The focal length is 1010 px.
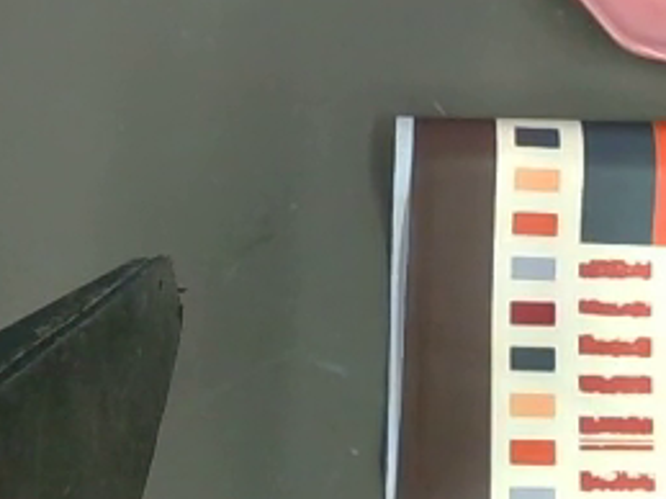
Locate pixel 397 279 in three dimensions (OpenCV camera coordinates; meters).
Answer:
(0.021, 0.009, 0.320)

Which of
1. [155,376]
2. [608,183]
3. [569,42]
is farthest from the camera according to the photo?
[569,42]

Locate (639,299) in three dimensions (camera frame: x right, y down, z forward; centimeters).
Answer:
(9.7, 1.6, 31.3)

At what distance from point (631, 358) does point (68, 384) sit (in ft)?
0.76

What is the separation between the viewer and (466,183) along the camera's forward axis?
31.3cm

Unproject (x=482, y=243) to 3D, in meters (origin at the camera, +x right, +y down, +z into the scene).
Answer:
(0.047, -0.002, 0.315)

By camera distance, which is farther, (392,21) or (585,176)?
(392,21)

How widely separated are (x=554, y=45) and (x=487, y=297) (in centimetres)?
8.9

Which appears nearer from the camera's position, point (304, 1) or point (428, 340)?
point (428, 340)

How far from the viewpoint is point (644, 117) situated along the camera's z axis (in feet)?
1.06

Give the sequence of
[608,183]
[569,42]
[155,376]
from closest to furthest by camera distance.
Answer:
[155,376] → [608,183] → [569,42]

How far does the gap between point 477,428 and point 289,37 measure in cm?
14.2

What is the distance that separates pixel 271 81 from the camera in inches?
13.21

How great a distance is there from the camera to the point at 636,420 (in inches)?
12.20

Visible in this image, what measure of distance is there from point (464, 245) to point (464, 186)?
0.061ft

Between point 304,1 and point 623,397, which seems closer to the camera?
point 623,397

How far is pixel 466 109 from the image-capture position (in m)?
0.33

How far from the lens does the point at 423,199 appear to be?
0.32 m

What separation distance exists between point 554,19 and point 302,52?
0.284ft

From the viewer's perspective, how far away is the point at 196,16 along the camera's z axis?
341 millimetres

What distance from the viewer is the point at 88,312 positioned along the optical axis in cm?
12.4

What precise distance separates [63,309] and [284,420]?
201mm

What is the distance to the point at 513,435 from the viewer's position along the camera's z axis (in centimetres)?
31.2
